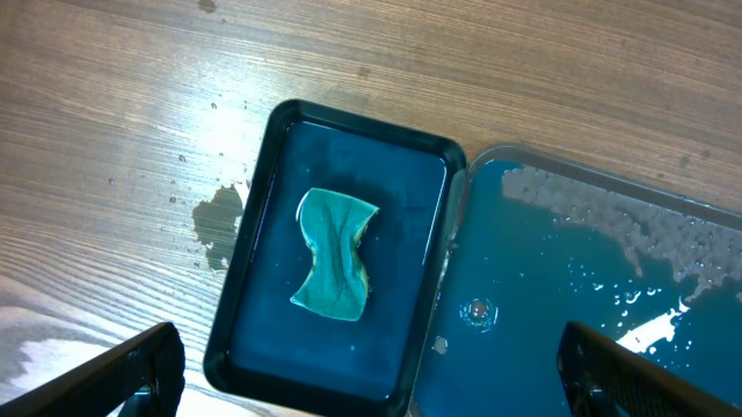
1. Does the TCP fall short of the green sponge at <333, 214> after 0.5m along its heading? Return a boolean.
False
2. need to line the fingers up with the green sponge at <333, 214>, which way, left or right? Tell me briefly.
Left, that's it.
